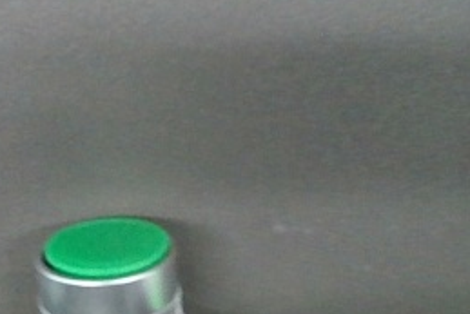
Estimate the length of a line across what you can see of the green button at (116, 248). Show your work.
True span ≈ 2.5 cm
Endpoints: (44, 248), (171, 248)
Span in the image = 171 - 44 = 127 px
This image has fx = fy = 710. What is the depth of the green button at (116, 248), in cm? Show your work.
Depth = focal length · true span / span in the image = 710 · 2.5 / 127 = 14.0 cm
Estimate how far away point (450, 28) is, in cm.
13.7
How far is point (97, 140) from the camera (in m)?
0.145
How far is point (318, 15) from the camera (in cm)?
13.7
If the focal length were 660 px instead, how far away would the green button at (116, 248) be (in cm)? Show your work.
Depth = focal length · true span / span in the image = 660 · 2.5 / 127 = 13.0 cm
